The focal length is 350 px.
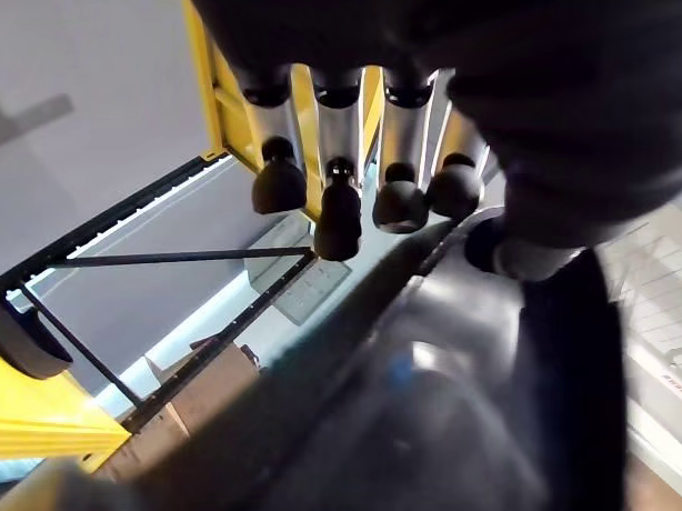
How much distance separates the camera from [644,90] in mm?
61

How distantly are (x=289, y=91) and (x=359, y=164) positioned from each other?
1.63 inches

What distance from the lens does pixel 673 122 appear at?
0.09 m

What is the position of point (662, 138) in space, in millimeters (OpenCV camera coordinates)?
(86, -31, 92)

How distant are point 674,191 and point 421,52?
0.324 feet

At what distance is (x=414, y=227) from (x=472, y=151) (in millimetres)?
36

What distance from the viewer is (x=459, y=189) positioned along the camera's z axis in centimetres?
13.0

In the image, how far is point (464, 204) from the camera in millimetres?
130

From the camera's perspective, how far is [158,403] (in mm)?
697

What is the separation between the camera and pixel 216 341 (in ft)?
2.66

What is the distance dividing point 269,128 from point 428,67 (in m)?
0.08

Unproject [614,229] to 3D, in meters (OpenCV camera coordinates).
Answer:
(0.097, -0.009, 0.122)

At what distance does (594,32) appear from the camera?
47mm

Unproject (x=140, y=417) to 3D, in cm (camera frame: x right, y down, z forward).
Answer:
(-39.6, 32.0, 67.6)

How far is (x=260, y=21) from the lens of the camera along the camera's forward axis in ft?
0.24

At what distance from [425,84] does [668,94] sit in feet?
0.21

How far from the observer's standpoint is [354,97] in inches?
5.01

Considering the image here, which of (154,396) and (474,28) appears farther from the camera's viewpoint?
(154,396)

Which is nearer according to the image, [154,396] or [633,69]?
[633,69]

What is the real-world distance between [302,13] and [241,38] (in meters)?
0.02

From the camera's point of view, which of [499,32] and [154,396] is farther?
[154,396]
